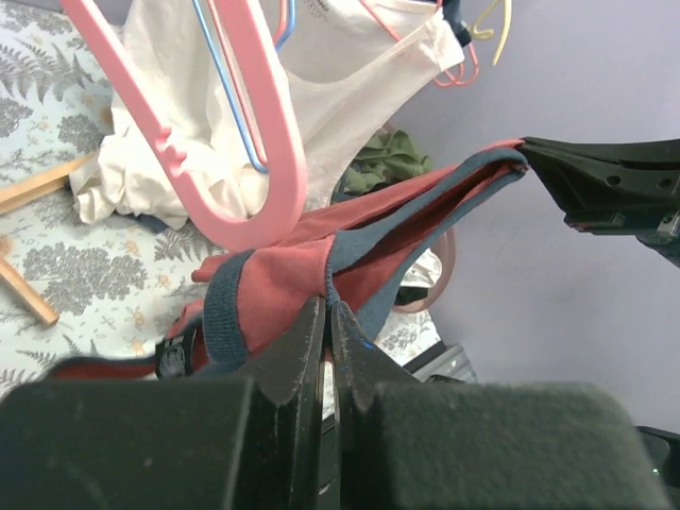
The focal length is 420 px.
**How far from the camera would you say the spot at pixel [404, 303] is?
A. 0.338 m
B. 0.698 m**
B

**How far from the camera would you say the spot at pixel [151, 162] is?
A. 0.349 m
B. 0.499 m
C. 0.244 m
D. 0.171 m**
B

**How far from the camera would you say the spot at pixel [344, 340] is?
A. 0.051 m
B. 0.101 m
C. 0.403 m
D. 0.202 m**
B

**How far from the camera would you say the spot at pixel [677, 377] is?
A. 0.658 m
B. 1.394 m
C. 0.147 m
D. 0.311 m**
A

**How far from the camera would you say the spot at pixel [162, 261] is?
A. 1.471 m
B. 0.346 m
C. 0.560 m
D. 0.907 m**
C

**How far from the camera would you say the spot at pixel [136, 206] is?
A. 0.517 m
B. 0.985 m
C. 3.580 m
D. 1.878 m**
A

